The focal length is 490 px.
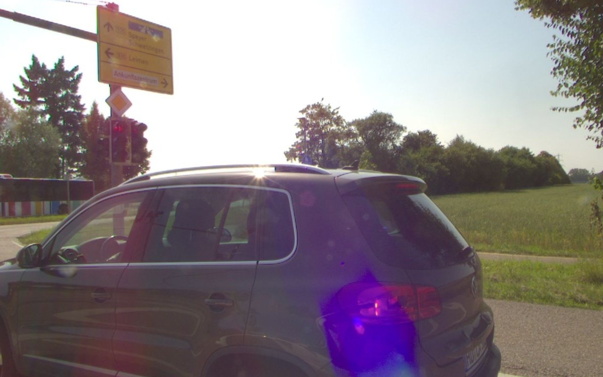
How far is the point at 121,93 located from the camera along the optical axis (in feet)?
46.7

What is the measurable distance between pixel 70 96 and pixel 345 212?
67178 mm

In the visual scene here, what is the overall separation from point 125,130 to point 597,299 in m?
11.9

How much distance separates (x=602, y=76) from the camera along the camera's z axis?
7.91m

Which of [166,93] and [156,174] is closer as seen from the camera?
[156,174]

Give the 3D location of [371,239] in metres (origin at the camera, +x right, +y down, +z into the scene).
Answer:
(0.31, 0.22, 2.21)

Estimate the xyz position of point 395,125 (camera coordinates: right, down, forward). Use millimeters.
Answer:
(9800, -6303, 51014)

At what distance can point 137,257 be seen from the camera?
2.93 metres

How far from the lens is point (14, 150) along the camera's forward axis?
45750 millimetres

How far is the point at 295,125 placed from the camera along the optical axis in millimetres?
73626

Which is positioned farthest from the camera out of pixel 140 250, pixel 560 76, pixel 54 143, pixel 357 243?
pixel 54 143

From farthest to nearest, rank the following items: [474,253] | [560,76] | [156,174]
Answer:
1. [560,76]
2. [156,174]
3. [474,253]

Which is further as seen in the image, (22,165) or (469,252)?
(22,165)

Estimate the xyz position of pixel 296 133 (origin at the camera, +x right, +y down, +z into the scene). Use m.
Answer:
(-0.75, -7.94, 73.81)

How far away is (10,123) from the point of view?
4613 cm

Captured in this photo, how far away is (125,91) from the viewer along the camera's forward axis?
14.4m

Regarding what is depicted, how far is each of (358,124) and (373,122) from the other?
1.73 meters

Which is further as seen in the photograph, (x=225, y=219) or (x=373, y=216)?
(x=225, y=219)

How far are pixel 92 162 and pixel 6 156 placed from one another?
11535mm

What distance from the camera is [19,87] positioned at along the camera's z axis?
201ft

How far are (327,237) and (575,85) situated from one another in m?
8.10

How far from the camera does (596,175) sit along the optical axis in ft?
27.8

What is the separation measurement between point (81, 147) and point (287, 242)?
2478 inches
